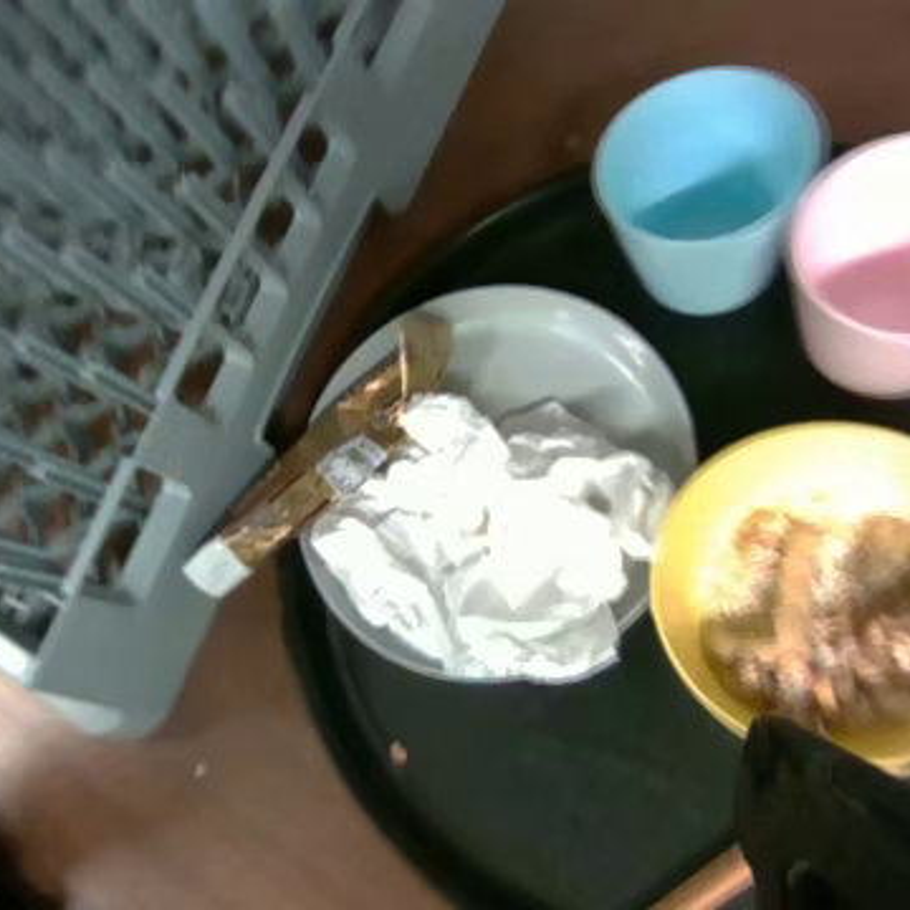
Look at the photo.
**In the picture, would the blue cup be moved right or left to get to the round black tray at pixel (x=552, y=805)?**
left

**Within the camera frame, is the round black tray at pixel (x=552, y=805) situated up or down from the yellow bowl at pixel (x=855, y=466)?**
down

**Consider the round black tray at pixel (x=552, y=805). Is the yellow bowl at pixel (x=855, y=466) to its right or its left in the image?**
right

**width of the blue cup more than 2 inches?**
yep

